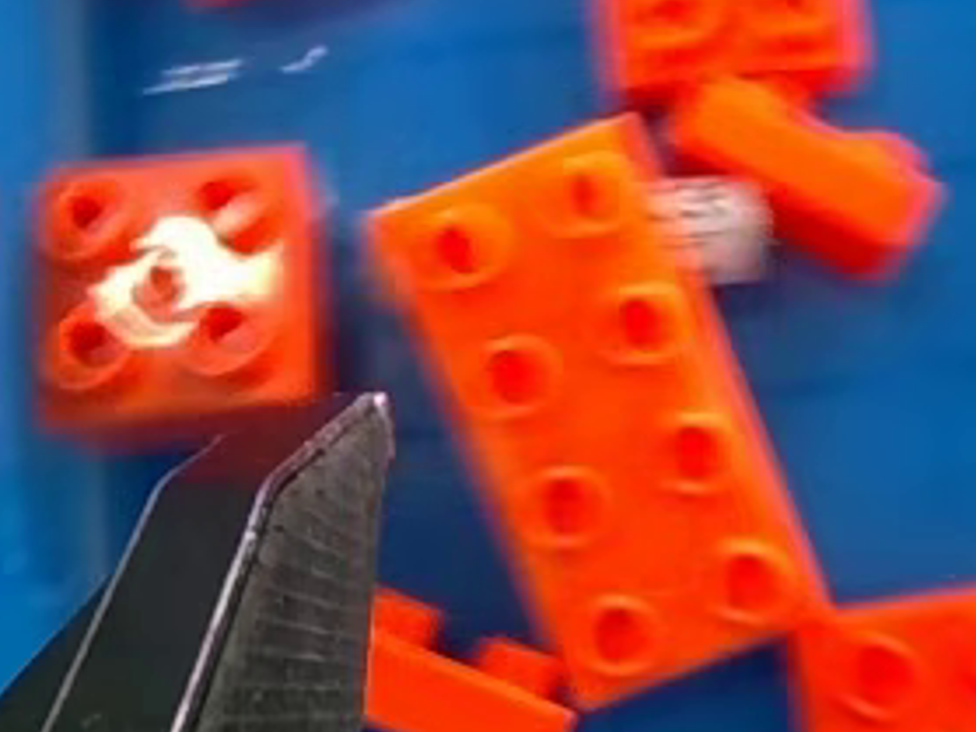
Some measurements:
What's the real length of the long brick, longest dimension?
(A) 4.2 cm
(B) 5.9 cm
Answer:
(B)
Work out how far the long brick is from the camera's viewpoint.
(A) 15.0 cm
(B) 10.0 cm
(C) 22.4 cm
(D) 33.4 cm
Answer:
(A)
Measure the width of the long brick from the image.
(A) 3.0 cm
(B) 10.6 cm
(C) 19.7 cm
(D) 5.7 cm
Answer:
(A)
